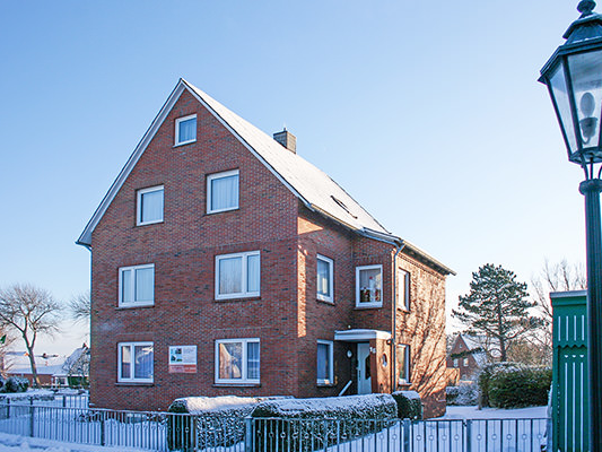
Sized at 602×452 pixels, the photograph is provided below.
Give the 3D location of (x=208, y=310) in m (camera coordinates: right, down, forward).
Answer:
(-2.75, 2.50, 18.72)

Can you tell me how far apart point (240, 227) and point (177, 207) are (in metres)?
2.67

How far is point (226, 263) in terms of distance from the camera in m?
18.8

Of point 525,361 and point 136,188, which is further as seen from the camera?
point 525,361

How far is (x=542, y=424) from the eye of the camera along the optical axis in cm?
1622

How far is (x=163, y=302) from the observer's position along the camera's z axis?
19.8m

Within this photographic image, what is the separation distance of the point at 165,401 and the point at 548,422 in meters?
12.7

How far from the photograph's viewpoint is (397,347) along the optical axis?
66.9 feet

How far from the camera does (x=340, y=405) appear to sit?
14035mm

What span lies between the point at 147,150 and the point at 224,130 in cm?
327

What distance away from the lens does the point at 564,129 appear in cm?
435

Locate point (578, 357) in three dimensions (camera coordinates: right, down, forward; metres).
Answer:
(4.28, 2.03, 9.62)

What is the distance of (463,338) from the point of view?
77.2 meters

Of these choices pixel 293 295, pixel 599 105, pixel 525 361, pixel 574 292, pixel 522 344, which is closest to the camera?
pixel 599 105

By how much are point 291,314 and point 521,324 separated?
31.4 metres

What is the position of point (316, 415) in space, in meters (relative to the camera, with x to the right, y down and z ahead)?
(0.32, 3.82, 12.68)

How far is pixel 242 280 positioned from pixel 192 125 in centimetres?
565

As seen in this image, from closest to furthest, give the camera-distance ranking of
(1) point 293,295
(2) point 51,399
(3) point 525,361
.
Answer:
(1) point 293,295 < (2) point 51,399 < (3) point 525,361

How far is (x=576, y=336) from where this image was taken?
958cm

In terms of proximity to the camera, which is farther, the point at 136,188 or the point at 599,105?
the point at 136,188

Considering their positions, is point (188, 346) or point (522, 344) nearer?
point (188, 346)

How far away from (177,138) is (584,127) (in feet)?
58.3

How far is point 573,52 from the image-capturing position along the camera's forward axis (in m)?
4.19
